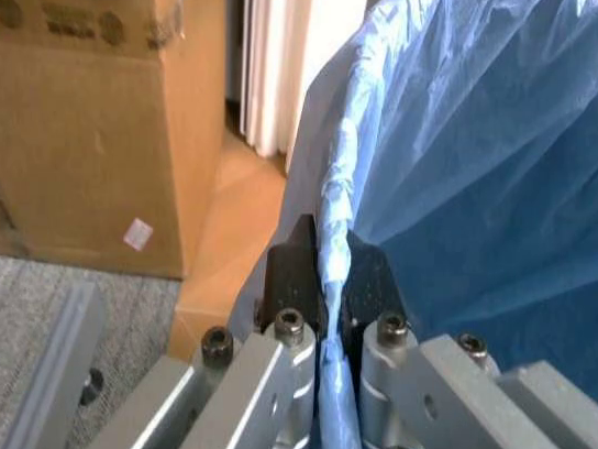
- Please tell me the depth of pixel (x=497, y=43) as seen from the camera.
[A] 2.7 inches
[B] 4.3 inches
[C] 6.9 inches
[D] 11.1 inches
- C
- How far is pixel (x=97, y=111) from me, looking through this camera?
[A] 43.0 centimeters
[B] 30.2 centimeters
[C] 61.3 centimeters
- A
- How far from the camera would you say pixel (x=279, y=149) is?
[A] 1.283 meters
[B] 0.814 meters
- B
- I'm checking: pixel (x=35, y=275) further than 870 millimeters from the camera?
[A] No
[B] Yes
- A
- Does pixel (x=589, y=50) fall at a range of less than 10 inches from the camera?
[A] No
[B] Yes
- B
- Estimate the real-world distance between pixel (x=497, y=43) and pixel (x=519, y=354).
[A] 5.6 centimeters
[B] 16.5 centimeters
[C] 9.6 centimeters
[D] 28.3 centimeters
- B
